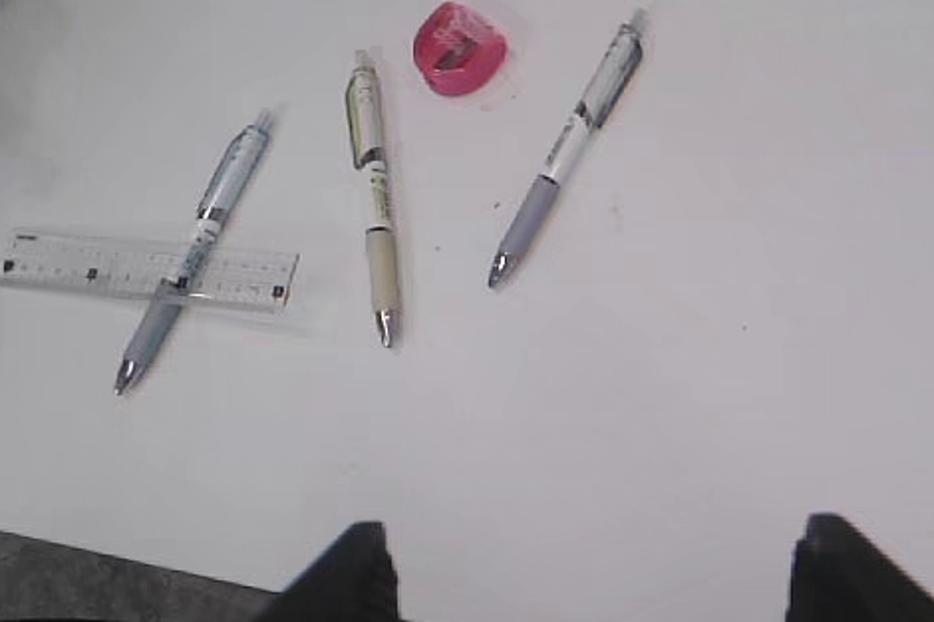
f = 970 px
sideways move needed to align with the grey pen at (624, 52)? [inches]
It's 1.0 inches right.

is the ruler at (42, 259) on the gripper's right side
No

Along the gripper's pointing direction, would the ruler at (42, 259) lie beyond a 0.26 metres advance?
Yes

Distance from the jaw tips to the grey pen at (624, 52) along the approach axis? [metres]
Around 0.364 metres to go.

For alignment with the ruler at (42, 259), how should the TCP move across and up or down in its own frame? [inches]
It's 10.1 inches left and 3.4 inches down in the gripper's frame.

